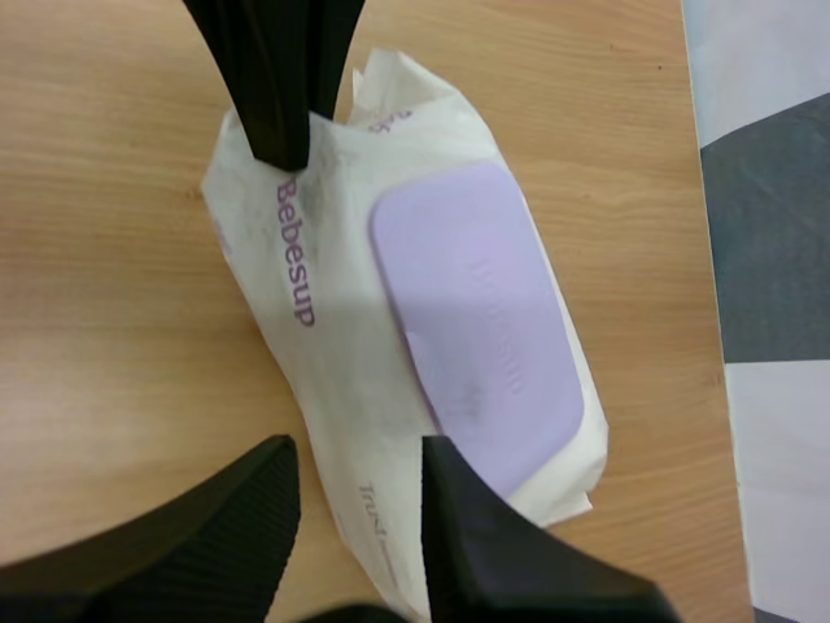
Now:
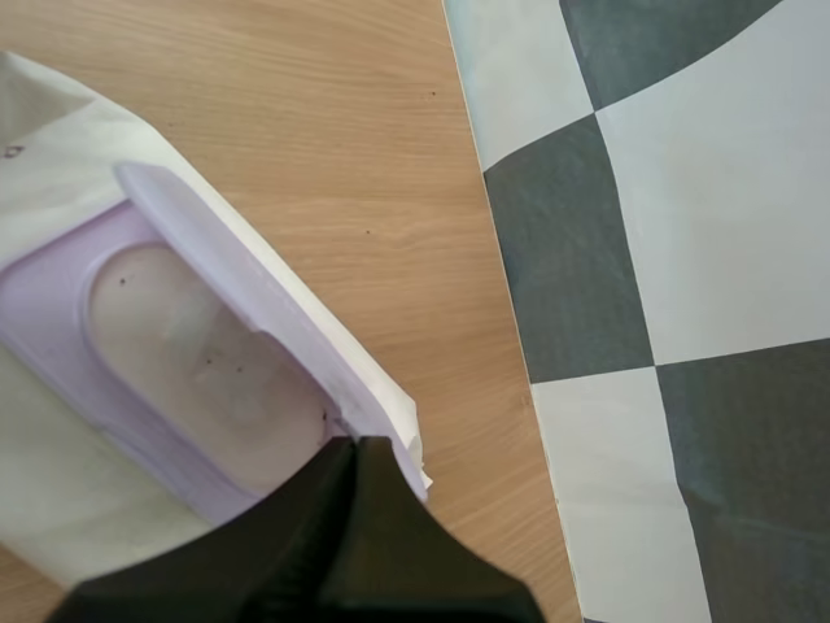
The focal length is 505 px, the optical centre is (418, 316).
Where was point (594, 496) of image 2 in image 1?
[785, 484]
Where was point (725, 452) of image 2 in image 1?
out of view
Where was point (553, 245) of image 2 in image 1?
[772, 225]
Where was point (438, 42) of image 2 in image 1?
[671, 16]
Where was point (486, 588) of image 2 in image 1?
on the gripper
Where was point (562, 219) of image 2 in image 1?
[788, 199]
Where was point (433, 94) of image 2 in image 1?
[659, 68]
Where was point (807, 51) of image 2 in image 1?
out of view
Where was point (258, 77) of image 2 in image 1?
[507, 50]
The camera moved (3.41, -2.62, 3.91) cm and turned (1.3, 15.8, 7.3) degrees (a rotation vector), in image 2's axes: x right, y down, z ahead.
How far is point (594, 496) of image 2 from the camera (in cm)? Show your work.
In image 1: (785, 484)
Lens distortion: small
With the camera's turn undone = (785, 484) rotated by (-1.3, -15.8, -7.3) degrees = (621, 438)
Parallax in y = 438 − 496 = -58 px
Pixels from centre = 438 − 316 = 122 px
Depth = (focal length × move down − pixels from centre × move ahead) / parallax = (505 × (-2.62) − 122 × 3.91) / (-58) = (-1323.1 − 477.02) / (-58) = -1800.12 / (-58) = 31.0 cm
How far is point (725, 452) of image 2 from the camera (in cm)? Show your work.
In image 1: out of view, so can't triangulate
Depth ≈ 24.6 cm
